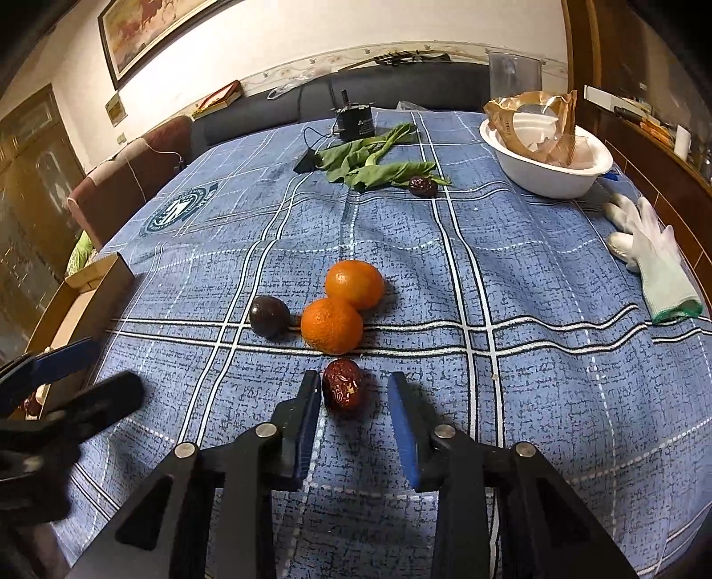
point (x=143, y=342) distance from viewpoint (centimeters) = 18.0
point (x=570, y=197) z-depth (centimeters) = 18.3
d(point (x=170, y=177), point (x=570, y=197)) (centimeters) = 185.6
